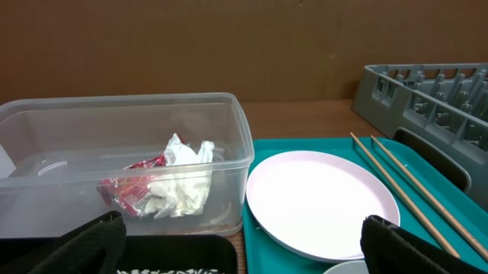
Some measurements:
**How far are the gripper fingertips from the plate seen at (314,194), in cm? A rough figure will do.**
26 centimeters

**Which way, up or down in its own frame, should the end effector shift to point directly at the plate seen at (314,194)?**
down

